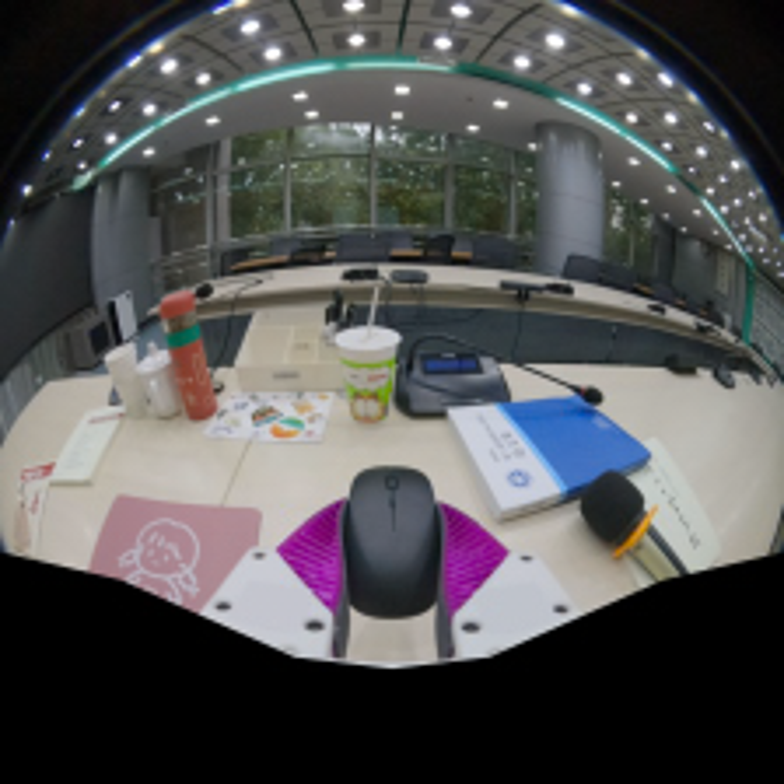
If a line-scan sensor read this frame column by column starting from the right edge, which would it capture first, the orange bottle near [187, 355] or the green-and-white cup?
Answer:
The green-and-white cup
Of the orange bottle near [187, 355] or the green-and-white cup, which one would someone be wrong to call the one on the left in this photo?
Answer:
The green-and-white cup
